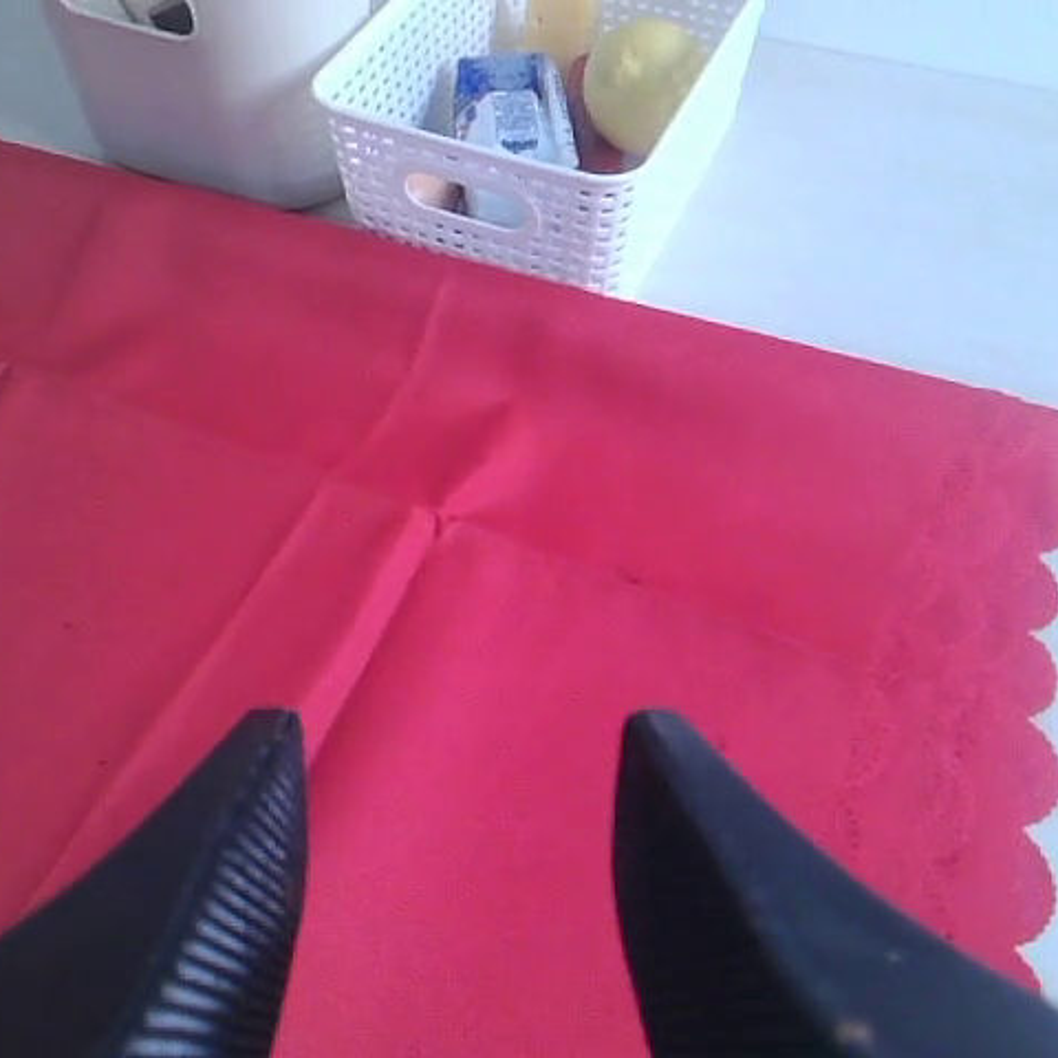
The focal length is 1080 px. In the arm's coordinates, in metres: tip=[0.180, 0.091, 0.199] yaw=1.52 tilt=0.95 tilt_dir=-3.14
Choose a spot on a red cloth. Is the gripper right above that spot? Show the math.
Red cloth: pixel (84, 439)
Going straight down, the gripper lands at: (498, 1048)
Gap right in the image ≈ -0.164 m
Gap up in the image ≈ 0.220 m
Image right, in the arm's axes = (cos(yaw), sin(yaw)) = (cos(1.52), sin(1.52)) = (0.051, 0.999)
Image up, in the arm's axes = (-sin(yaw), cos(yaw)) = (-0.999, 0.051)
Move = gap right · image right + gap up · image up = -0.164 · (0.051, 0.999) + 0.220 · (-0.999, 0.051) = (-0.228, -0.153) m
Target = tip + move = (0.180, 0.091) + (-0.228, -0.153) = (-0.048, -0.062) m
Distance to move = √((-0.228)² + (-0.153)²) = 0.275 m
Lined up (within 0.02 m)? 0.275 ≥ 0.02, so no
